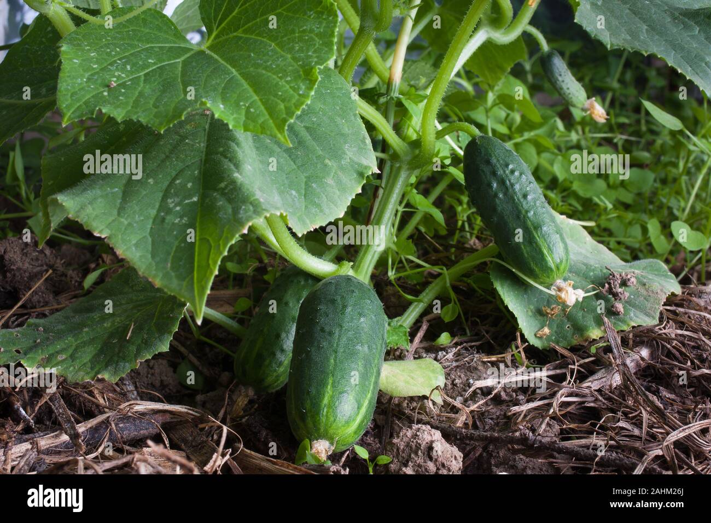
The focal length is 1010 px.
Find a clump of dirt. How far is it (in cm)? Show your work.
Position in the image: (423, 452)
Edge pixels: (388, 446), (461, 459)
Apparent size = sqrt((461 - 388)^2 + (459 - 446)^2) = 74 px
True size ≈ 3.8 cm
Depth = focal length * true size / apparent size = 1010 * 3.8 / 74 = 51.9 cm
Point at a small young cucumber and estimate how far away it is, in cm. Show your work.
Position in the image: (336, 362)
Edge pixels: (322, 455), (349, 276)
Apparent size = sqrt((349 - 322)^2 + (455 - 276)^2) = 181 px
True size ≈ 9.0 cm
Depth = focal length * true size / apparent size = 1010 * 9.0 / 181 = 50.2 cm
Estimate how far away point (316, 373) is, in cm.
49.5
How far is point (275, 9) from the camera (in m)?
0.48
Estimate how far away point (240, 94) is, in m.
0.44
